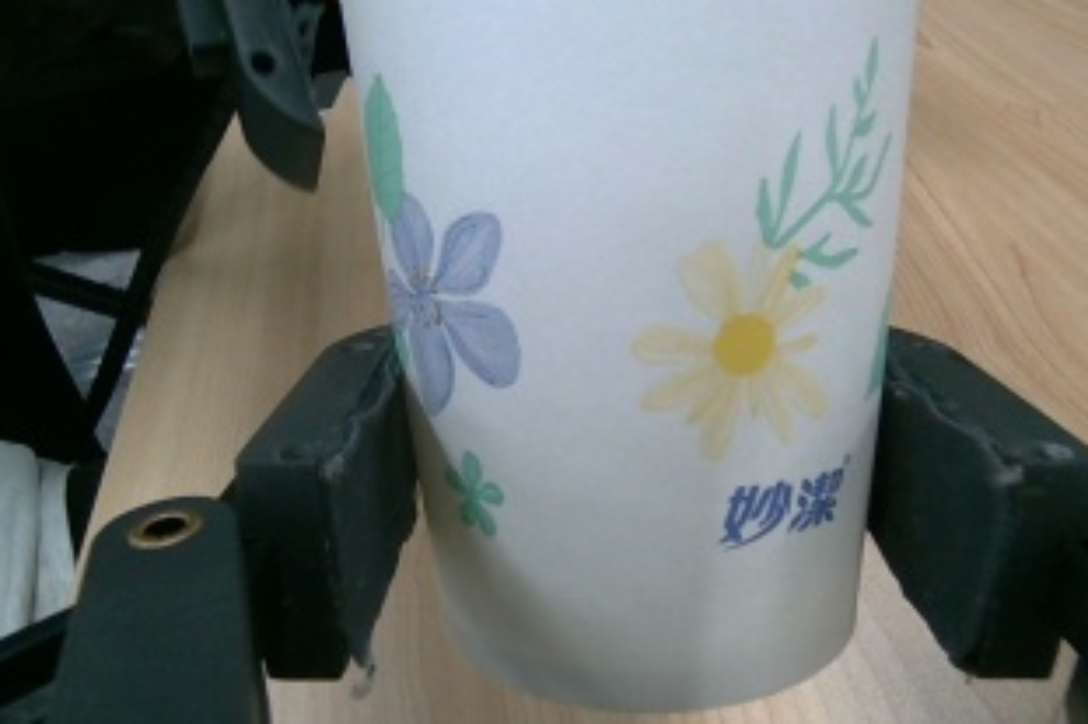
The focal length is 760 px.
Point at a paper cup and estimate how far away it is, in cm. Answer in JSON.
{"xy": [634, 78], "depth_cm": 6.1}
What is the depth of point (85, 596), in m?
0.06
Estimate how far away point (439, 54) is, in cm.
6.5
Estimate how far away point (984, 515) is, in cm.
6.9
